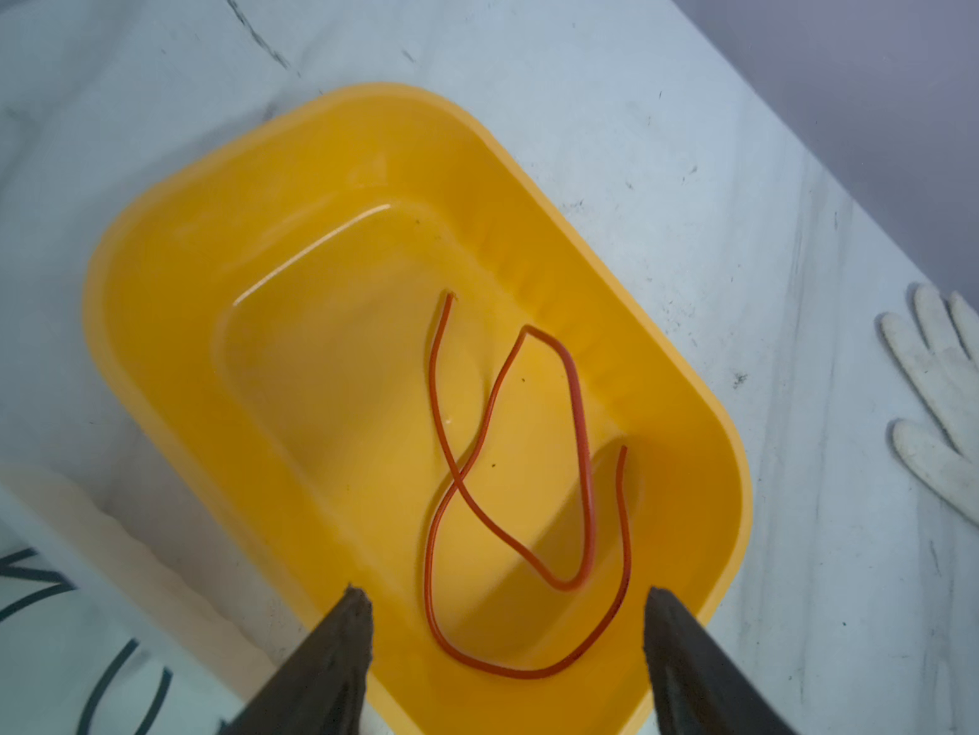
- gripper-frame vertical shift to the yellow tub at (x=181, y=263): up by 1.9 in
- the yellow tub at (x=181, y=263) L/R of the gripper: left
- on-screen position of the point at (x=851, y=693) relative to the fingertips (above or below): below
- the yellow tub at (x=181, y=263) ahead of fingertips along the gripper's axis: 4.1 in
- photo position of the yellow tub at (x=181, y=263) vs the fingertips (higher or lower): higher
